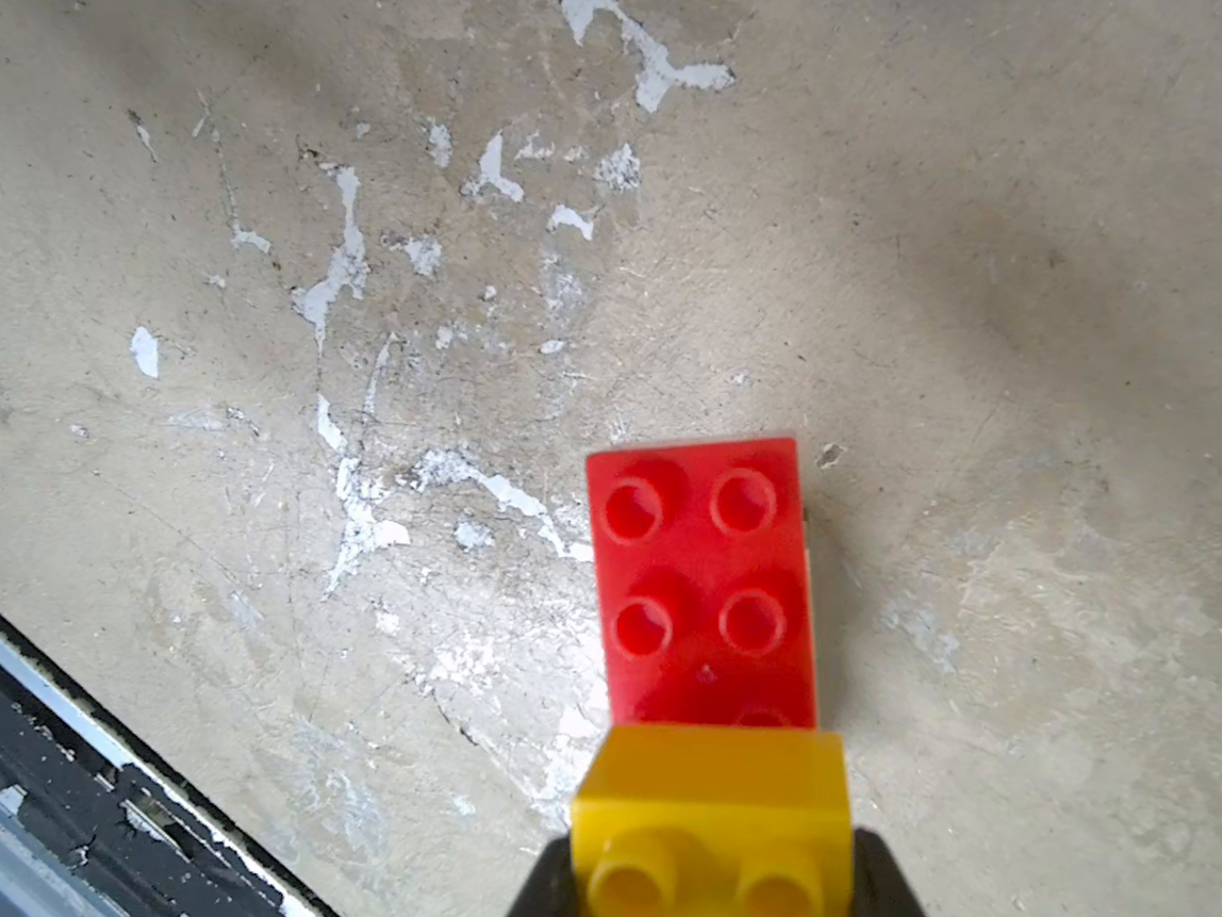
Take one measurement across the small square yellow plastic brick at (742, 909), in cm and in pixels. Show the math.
Actual span ≈ 3.0 cm
Edges: (580, 908), (848, 911)
Span in pixels = √((848 - 580)² + (911 - 908)²) = 268 px
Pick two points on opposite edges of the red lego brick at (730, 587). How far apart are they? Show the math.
Actual span ≈ 3.1 cm
Edges: (599, 597), (807, 582)
Span in pixels = √((807 - 599)² + (597 - 582)²) = 209 px
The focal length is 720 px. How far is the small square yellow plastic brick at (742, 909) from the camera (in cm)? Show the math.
Distance from the camera = focal length · actual span / span in pixels = 720 · 3.0 / 268 = 8.1 cm
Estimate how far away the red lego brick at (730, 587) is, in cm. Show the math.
Distance from the camera = focal length · actual span / span in pixels = 720 · 3.1 / 209 = 10.7 cm
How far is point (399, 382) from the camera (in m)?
0.26
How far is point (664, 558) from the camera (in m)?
0.11
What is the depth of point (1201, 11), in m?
0.21
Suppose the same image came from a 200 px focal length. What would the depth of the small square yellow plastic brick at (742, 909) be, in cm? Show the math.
Distance from the camera = focal length · actual span / span in pixels = 200 · 3.0 / 268 = 2.2 cm
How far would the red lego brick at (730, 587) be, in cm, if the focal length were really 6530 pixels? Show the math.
Distance from the camera = focal length · actual span / span in pixels = 6530 · 3.1 / 209 = 96.9 cm
